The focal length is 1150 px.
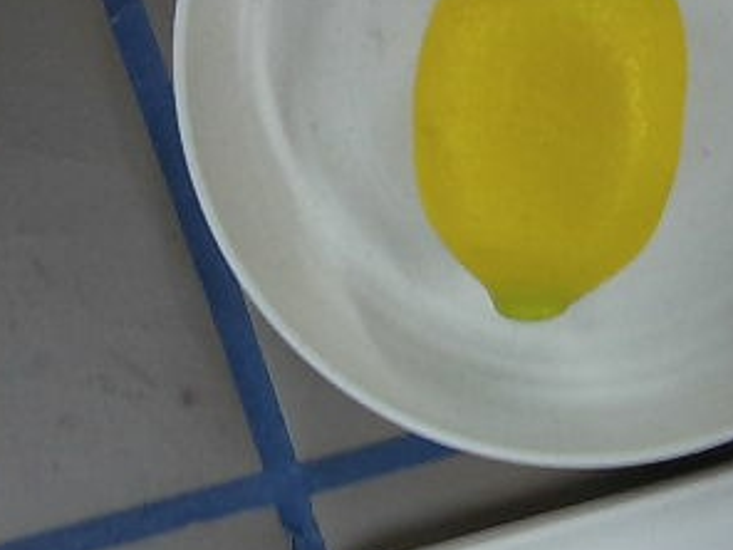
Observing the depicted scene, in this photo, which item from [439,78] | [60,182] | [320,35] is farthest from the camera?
[60,182]

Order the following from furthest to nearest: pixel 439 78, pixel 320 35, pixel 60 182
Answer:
pixel 60 182
pixel 320 35
pixel 439 78

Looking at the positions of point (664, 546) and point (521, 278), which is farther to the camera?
point (664, 546)

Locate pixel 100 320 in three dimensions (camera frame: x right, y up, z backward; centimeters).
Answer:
(-7.2, -1.2, -32.0)

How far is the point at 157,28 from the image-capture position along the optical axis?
0.298 metres

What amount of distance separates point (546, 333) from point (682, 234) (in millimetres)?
44

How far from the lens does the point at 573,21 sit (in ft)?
0.756

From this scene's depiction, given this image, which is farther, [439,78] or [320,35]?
[320,35]

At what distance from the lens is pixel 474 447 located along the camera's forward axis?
0.964 ft

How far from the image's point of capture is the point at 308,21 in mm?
288

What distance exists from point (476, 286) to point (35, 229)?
119 mm

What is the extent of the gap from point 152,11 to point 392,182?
76mm

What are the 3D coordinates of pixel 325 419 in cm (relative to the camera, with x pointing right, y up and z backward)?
(-1.1, -4.0, -32.2)

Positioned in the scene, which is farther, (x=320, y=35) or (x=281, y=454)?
(x=281, y=454)

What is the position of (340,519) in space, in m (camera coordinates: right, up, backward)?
(-0.007, -0.068, -0.329)

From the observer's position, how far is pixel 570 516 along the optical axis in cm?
31.9

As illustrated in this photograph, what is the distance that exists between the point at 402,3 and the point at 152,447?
14.0 centimetres

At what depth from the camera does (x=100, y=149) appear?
30.8cm

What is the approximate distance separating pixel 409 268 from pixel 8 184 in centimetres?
10.9

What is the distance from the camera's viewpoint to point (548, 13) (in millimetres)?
231

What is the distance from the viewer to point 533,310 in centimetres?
26.5

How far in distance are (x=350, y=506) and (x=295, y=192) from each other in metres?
0.091

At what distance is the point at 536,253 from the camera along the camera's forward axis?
249mm
